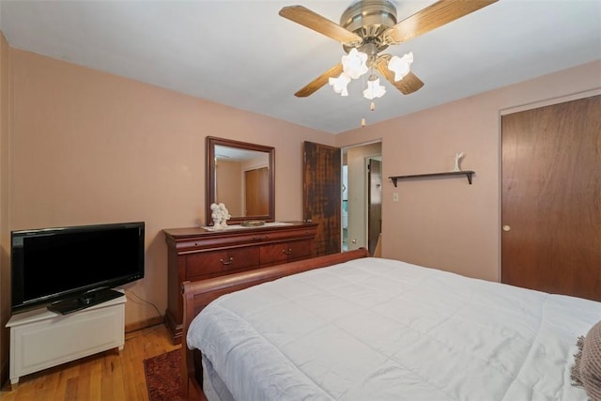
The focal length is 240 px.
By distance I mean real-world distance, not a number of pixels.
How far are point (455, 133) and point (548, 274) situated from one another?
157 cm

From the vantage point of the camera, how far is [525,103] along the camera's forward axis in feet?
7.32

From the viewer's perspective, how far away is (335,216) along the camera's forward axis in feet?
12.7

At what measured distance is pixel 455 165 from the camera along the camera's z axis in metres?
2.61

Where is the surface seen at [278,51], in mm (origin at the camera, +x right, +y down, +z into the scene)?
(-162, -1096, 1761)

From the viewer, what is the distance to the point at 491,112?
242 centimetres

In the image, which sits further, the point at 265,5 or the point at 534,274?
the point at 534,274

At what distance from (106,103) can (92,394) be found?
216 cm

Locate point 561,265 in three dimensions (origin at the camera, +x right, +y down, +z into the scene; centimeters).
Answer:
(224, 56, 206)

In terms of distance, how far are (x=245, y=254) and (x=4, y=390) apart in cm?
169

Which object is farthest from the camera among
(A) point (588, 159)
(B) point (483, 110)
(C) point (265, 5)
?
(B) point (483, 110)

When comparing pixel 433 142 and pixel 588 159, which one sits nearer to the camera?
pixel 588 159

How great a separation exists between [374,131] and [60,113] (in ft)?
11.0

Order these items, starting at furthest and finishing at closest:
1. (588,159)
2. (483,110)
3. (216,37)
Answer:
1. (483,110)
2. (588,159)
3. (216,37)

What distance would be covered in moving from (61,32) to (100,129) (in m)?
0.70

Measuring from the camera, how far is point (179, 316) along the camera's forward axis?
2.05 m

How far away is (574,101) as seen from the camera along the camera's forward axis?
2010 millimetres

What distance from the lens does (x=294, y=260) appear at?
2.74 meters

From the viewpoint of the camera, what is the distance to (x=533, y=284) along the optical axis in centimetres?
220

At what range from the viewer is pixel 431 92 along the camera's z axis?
8.07 ft

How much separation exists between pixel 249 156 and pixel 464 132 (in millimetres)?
2451

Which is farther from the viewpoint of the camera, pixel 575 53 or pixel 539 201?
pixel 539 201

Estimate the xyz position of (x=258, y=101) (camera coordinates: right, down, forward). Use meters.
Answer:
(-0.47, -1.10, 2.69)
